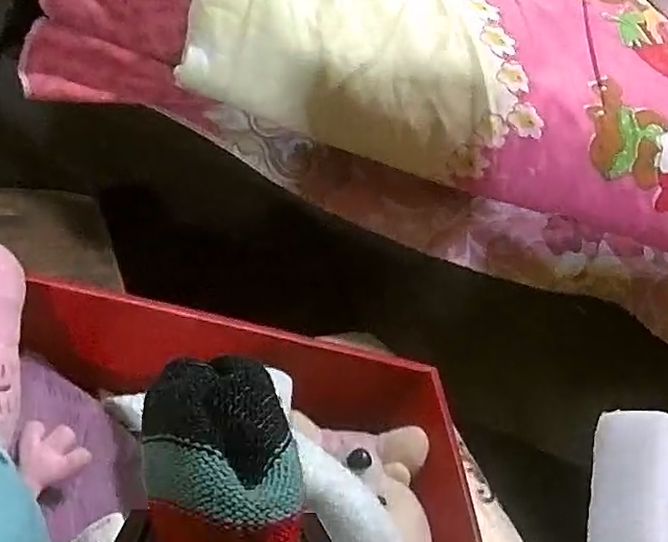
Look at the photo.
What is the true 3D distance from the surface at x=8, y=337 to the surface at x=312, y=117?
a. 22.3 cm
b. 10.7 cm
a.
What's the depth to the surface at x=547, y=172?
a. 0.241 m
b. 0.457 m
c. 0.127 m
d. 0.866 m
b.
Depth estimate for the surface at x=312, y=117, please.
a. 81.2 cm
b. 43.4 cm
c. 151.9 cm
b.
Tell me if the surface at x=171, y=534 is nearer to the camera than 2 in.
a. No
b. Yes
a.
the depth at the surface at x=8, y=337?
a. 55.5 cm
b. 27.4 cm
b.
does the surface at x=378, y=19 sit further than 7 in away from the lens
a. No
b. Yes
b.
